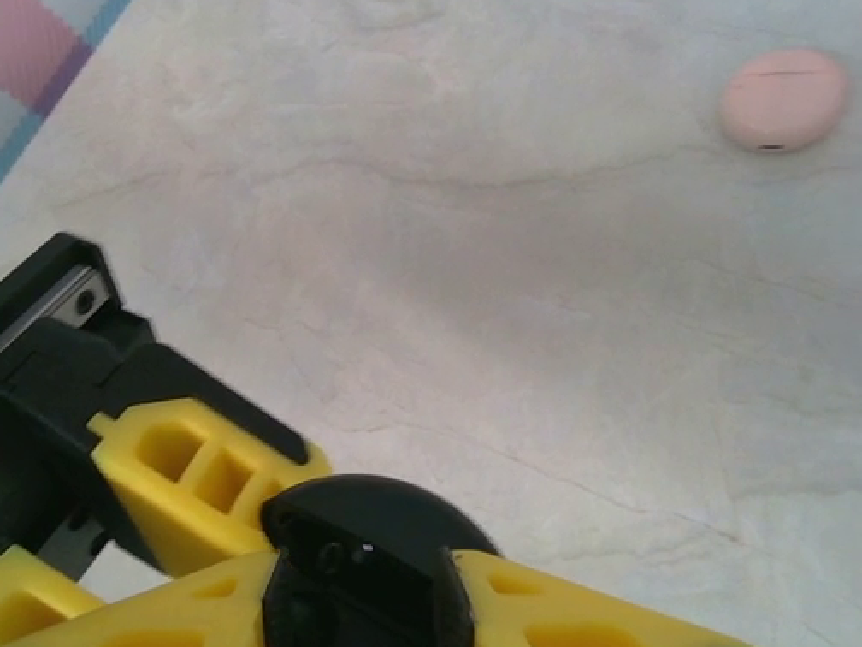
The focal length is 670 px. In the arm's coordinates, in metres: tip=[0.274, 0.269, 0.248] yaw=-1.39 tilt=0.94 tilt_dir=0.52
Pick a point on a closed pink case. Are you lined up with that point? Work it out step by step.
Closed pink case: pixel (784, 100)
Going straight down, the gripper lands at: (388, 589)
Gap right in the image: about 0.119 m
Gap up in the image: about 0.214 m
Image right, in the arm's axes = (cos(yaw), sin(yaw)) = (cos(-1.39), sin(-1.39)) = (0.180, -0.984)
Image up, in the arm's axes = (-sin(yaw), cos(yaw)) = (0.984, 0.180)
Move = gap right * image right + gap up * image up = 0.119 * (0.180, -0.984) + 0.214 * (0.984, 0.180) = (0.232, -0.079) m
Goal = tip + move = (0.274, 0.269) + (0.232, -0.079) = (0.506, 0.190) m
Length of the move = sqrt(0.232^2 + (-0.079)^2) = 0.245 m
Lined up (within 0.02 m)? 0.245 >= 0.02, so no
